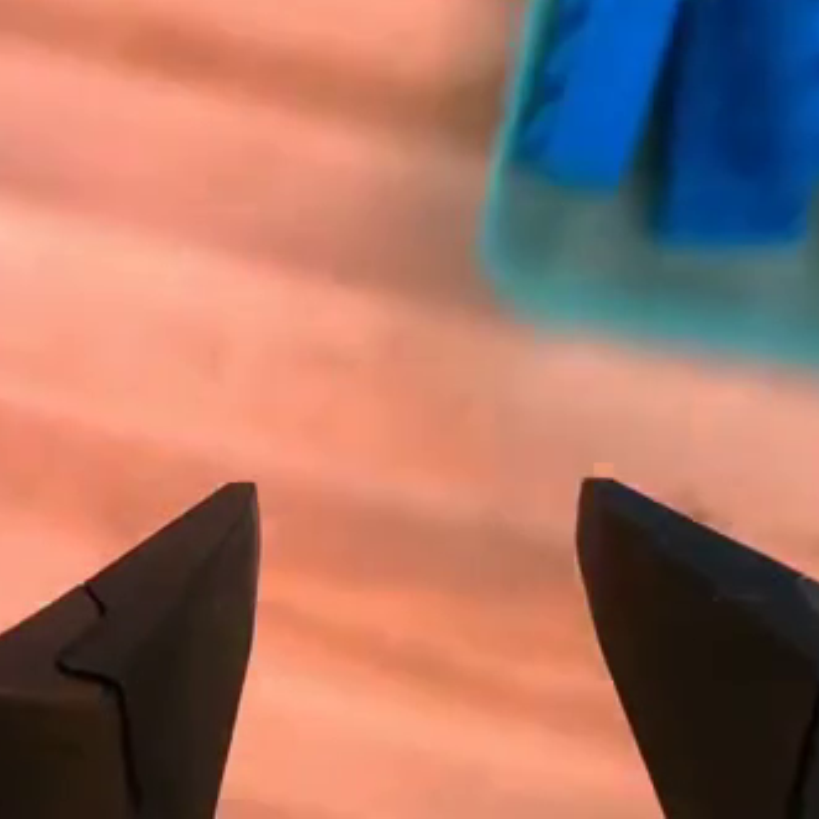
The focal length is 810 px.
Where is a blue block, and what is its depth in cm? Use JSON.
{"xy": [597, 1], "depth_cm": 18.4}
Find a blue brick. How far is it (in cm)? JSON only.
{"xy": [728, 204], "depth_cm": 19.8}
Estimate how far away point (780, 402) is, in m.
0.24
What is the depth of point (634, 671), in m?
0.09
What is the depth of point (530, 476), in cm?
24.3
